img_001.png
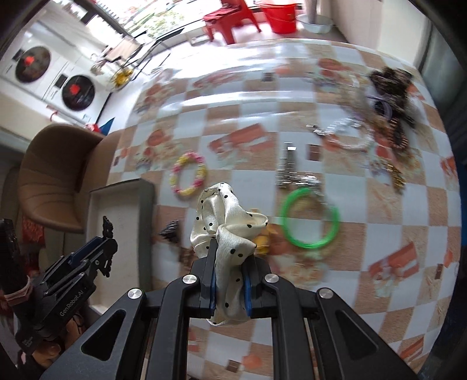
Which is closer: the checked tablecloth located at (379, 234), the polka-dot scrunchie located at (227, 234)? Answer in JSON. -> {"answer": "polka-dot scrunchie"}
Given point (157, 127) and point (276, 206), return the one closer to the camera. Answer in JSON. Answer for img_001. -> {"answer": "point (276, 206)"}
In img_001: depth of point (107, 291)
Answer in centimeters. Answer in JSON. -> {"answer_cm": 30.6}
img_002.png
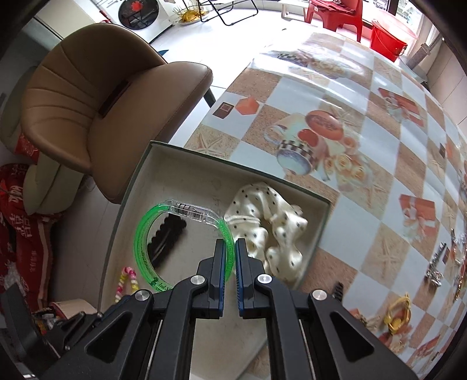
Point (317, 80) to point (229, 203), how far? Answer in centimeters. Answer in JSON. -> {"answer_cm": 22.1}
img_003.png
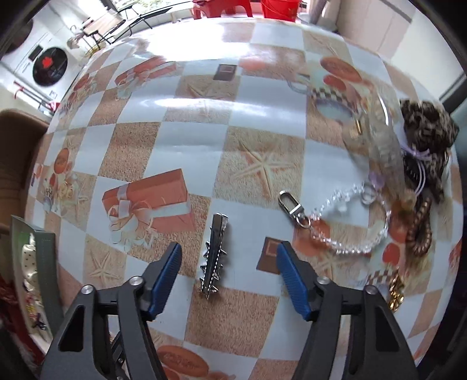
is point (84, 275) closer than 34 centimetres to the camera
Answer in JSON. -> {"answer": true}
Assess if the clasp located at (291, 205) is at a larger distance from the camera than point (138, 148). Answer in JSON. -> {"answer": false}
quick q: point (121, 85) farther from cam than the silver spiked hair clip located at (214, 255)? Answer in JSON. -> {"answer": true}
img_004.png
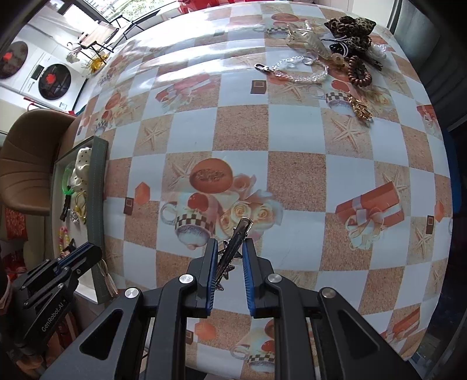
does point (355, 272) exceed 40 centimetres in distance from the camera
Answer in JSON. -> {"answer": false}
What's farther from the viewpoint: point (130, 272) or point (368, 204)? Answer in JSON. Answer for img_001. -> {"answer": "point (130, 272)"}
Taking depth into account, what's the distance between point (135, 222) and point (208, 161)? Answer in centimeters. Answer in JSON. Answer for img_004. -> {"answer_cm": 13.7}
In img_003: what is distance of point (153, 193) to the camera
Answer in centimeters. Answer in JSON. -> {"answer_cm": 14.3}
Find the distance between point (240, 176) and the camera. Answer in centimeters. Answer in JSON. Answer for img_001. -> {"answer_cm": 26.0}
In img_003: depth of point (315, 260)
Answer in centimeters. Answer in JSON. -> {"answer_cm": 11.7}
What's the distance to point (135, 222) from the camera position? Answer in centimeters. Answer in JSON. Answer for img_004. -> {"answer_cm": 23.1}
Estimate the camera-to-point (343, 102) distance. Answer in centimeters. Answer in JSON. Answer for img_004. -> {"answer_cm": 17.2}
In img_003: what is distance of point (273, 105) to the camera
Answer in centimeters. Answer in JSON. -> {"answer_cm": 14.2}
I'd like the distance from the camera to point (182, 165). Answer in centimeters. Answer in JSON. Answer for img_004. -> {"answer_cm": 21.8}
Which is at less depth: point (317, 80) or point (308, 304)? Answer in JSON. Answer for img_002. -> {"answer": "point (308, 304)"}
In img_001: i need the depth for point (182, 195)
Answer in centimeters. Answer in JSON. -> {"answer_cm": 28.8}
